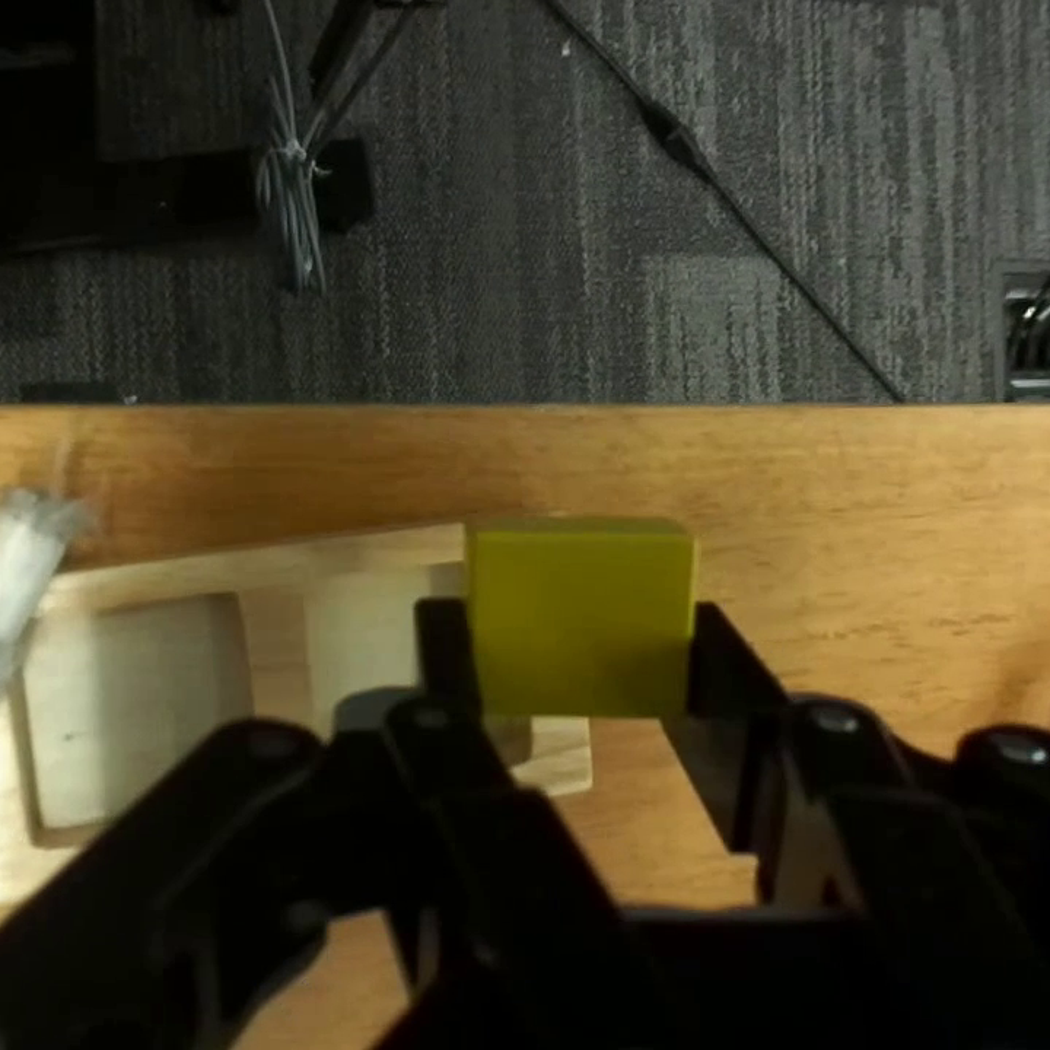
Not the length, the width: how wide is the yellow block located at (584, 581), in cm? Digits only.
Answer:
3.2
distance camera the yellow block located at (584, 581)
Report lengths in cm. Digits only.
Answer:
15.1
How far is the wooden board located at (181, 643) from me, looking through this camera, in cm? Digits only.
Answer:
19.0
